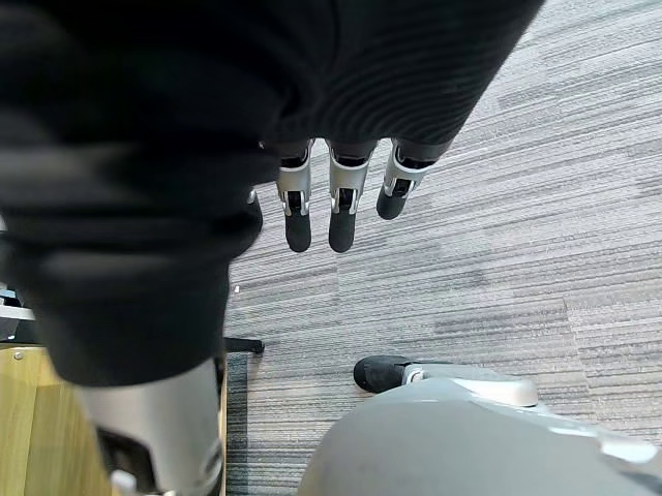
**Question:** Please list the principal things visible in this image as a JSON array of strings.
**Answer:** ["robotic fingers with black tips", "black ribbed covering", "smooth pale grey part", "grey streaked floor", "light wooden surface"]

**Question:** How far from the camera would you say the floor @ (495, 248) is, in inches? No need to be exact. Reply in plain English.
**Answer:** Its depth is about 21 inches.

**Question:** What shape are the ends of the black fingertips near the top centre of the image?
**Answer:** The ends of the black fingertips are rounded.

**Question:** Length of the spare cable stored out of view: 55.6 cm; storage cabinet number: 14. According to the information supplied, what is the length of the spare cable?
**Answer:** 55.6 cm

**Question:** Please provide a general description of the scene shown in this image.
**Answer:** The image shows a close view of a robotic hand with black and silver-grey segments, positioned above a grey, streaked floor. A smooth, pale grey part with a black tip occupies the lower right, while a blurred black and silver part fills much of the left side. A light wooden surface is partly visible in the lower left corner.

